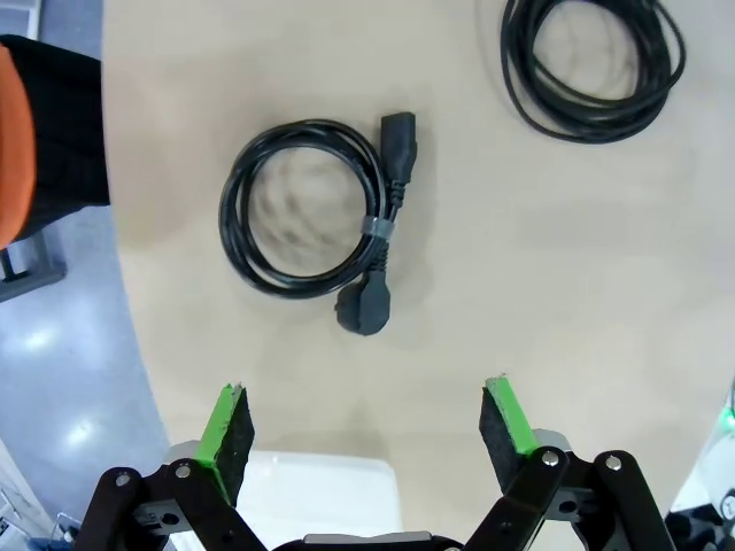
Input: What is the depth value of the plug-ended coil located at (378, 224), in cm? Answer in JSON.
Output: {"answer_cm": 25.0}
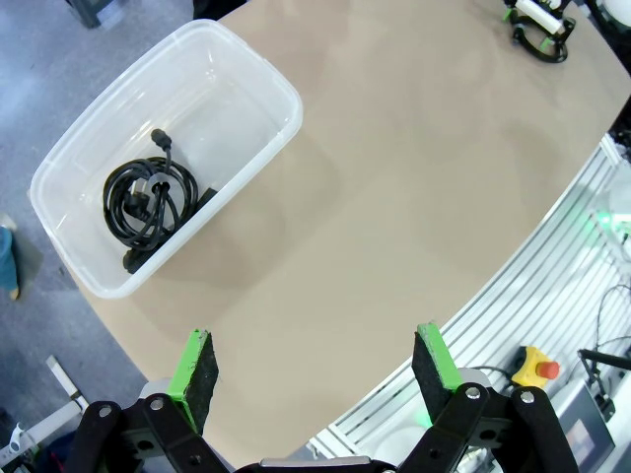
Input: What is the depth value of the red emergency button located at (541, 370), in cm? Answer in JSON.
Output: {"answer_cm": 58.4}
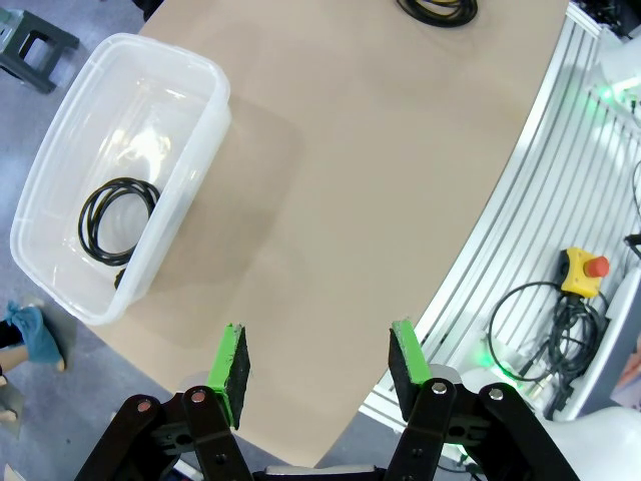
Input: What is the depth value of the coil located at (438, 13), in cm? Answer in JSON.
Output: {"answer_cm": 45.9}
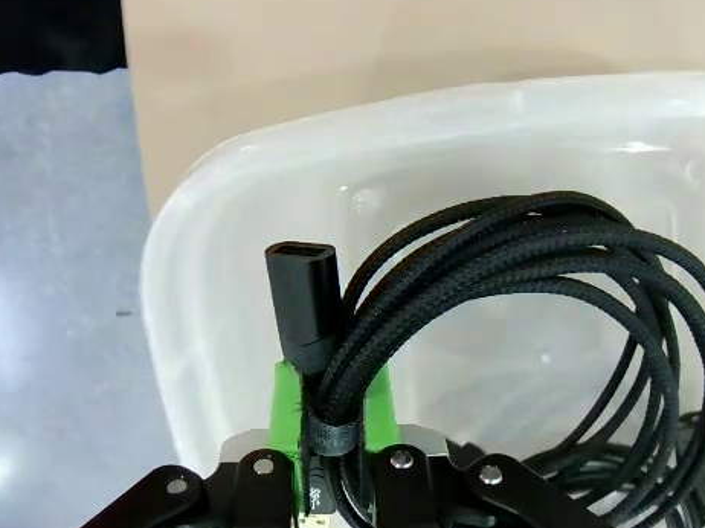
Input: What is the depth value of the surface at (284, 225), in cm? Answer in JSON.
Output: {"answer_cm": 22.3}
